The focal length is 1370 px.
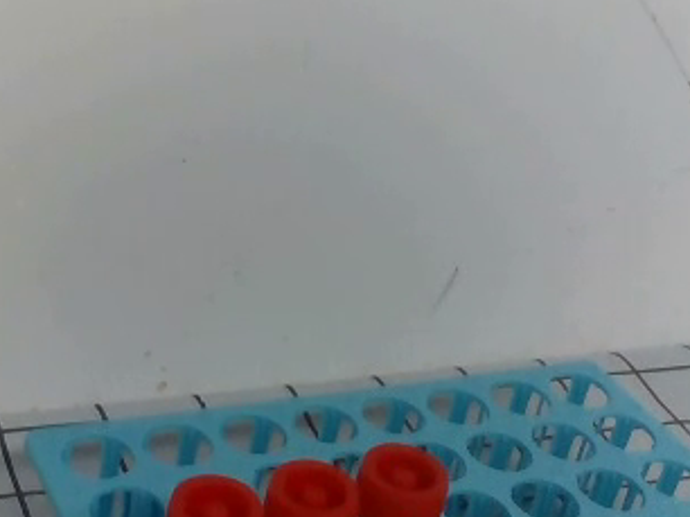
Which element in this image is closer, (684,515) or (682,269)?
(684,515)

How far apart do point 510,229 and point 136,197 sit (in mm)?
197

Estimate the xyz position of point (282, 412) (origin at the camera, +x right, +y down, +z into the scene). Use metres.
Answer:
(-0.027, 0.067, 0.596)

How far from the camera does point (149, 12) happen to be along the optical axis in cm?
54.9

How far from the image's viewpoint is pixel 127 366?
0.646 m

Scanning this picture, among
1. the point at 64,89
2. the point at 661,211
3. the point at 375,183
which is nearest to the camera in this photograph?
the point at 64,89

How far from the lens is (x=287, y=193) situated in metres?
0.625

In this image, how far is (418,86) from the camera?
0.619m

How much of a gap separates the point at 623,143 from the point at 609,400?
0.419 feet

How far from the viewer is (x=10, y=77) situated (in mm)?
542

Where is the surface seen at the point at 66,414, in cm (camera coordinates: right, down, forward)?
(-13.3, 7.4, 64.4)

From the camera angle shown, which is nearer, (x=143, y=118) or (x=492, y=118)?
(x=143, y=118)

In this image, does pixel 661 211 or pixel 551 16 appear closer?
pixel 551 16

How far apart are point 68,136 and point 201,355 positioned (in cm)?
14.2

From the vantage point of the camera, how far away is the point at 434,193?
0.658 m

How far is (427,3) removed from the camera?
0.597 meters

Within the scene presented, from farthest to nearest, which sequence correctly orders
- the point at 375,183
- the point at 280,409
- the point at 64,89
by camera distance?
the point at 375,183 > the point at 280,409 > the point at 64,89

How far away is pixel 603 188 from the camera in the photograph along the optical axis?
698 mm

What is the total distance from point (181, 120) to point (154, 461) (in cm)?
14.5

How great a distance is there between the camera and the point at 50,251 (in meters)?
0.594

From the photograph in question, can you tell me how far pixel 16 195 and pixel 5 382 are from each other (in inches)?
3.95

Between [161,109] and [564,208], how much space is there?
0.738 feet

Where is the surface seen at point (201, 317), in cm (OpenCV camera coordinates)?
(-6.8, 2.8, 64.6)
